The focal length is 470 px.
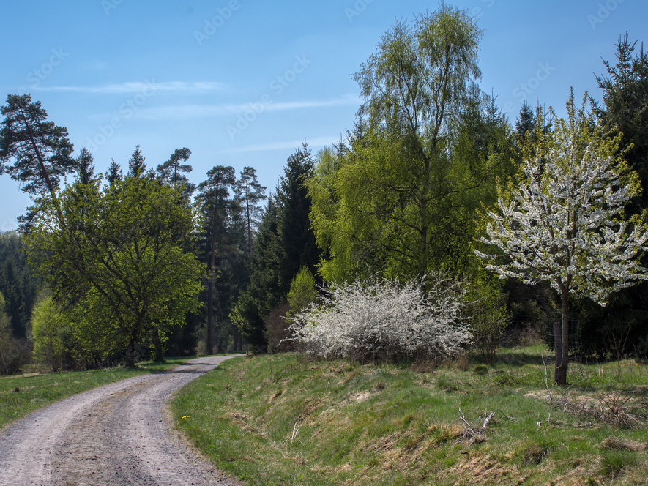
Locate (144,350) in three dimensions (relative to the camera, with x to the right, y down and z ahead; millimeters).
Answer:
(-10852, 6485, 28308)

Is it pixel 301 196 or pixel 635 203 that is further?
pixel 301 196

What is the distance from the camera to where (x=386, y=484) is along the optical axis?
23.4 feet

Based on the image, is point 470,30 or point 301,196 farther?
point 301,196

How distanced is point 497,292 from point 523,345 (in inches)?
286

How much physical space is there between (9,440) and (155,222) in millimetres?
20174

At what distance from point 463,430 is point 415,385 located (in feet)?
11.1

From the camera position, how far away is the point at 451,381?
10.8m

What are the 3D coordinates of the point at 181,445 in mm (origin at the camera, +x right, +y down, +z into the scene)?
(-2816, 3990, 9247)

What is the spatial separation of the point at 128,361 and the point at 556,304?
21.7 metres

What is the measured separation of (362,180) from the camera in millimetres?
19064

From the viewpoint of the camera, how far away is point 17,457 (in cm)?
768

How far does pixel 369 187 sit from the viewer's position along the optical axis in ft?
62.7

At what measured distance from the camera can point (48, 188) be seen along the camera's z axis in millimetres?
36609

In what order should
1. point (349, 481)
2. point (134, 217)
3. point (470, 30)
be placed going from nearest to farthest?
point (349, 481) → point (470, 30) → point (134, 217)

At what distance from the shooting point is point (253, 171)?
61.5m

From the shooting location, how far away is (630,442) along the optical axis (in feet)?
19.4

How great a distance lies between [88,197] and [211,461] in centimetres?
2212

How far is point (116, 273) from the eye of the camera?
85.9 feet

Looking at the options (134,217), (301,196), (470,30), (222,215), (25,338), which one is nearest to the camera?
(470,30)

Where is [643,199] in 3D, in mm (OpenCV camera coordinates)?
(10137, -1386, 15306)

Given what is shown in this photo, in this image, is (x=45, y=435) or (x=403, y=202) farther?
(x=403, y=202)

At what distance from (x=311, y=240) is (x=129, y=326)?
13.0 metres
